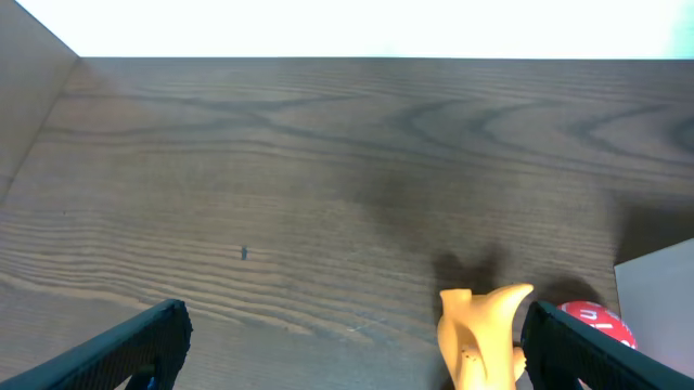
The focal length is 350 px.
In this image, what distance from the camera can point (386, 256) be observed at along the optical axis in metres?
0.37

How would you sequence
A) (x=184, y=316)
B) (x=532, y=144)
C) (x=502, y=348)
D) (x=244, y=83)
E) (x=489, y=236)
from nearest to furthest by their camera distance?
1. (x=184, y=316)
2. (x=502, y=348)
3. (x=489, y=236)
4. (x=532, y=144)
5. (x=244, y=83)

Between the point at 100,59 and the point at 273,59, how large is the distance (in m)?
0.29

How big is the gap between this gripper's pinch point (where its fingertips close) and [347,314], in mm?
269

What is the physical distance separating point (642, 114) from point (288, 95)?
41.5cm

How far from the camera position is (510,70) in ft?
1.42

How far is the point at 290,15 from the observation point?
429 millimetres

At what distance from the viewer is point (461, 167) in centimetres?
39.3

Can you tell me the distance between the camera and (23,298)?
1.343 feet

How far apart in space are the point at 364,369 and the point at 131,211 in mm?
336

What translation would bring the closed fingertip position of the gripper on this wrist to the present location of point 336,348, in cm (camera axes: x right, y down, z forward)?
(-1.1, 11.4, 24.5)

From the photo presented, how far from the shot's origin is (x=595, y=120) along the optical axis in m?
0.39

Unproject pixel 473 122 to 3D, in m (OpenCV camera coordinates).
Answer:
(0.145, -0.086, 0.412)

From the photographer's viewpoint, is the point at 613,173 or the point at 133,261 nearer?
the point at 613,173

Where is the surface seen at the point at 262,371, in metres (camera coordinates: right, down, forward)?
(-0.084, 0.171, 0.341)

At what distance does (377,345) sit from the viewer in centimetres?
33.5

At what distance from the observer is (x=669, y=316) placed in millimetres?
260

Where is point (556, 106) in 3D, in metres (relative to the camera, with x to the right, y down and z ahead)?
(0.240, -0.103, 0.404)

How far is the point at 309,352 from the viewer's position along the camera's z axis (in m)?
0.34

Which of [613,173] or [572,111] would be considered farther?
[572,111]

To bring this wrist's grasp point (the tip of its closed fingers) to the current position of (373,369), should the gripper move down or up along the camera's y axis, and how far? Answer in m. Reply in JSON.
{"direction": "down", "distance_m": 0.129}

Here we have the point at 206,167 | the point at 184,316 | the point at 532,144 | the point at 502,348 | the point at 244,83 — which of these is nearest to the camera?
the point at 184,316

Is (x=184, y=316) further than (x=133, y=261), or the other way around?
(x=133, y=261)

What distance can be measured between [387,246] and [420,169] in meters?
0.10

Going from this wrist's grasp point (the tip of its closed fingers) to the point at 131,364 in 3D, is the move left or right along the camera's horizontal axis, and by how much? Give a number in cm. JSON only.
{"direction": "left", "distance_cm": 4.7}

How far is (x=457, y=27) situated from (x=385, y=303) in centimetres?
32.4

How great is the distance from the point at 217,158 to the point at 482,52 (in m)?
0.36
